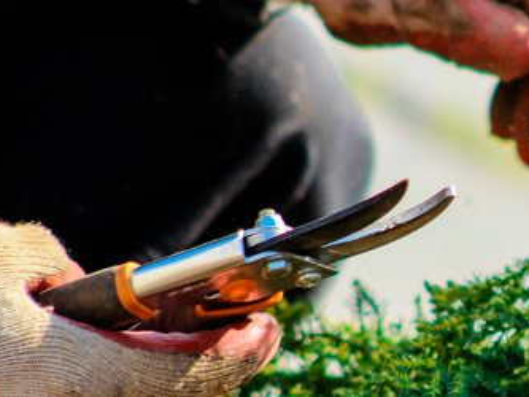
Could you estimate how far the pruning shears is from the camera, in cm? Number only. 78.7
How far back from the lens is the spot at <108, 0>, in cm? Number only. 113.7
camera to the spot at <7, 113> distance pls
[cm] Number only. 111.0
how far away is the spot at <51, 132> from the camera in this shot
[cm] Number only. 110.4
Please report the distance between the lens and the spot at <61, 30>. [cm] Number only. 113.1
